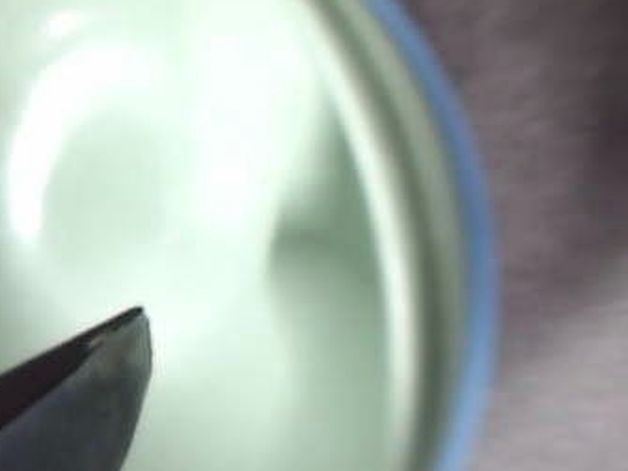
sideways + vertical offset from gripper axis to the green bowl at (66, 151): left: 8.1 centimetres / up: 0.8 centimetres
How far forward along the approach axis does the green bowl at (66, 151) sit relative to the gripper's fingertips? approximately 5.9 centimetres
